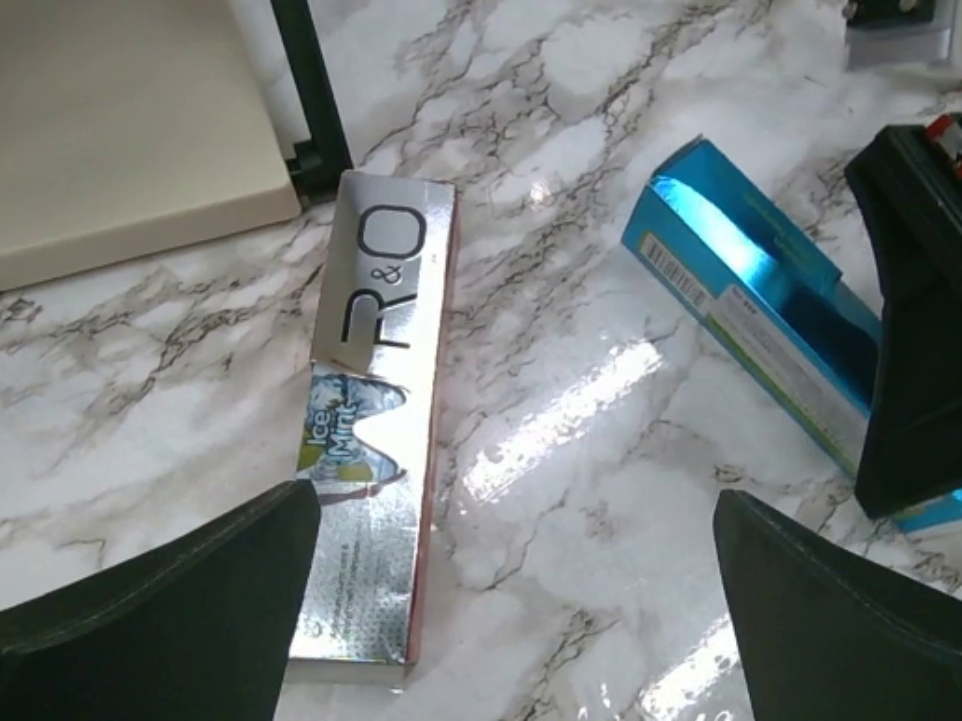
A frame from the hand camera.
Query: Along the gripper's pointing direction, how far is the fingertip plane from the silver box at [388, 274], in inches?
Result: Roughly 5.5 inches
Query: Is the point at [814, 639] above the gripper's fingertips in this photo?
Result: No
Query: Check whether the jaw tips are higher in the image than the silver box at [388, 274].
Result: No
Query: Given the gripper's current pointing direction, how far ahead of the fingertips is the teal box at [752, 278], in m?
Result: Roughly 0.151 metres
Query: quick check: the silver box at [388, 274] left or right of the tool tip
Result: Left
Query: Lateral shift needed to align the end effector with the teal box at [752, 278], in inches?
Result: 3.6 inches right
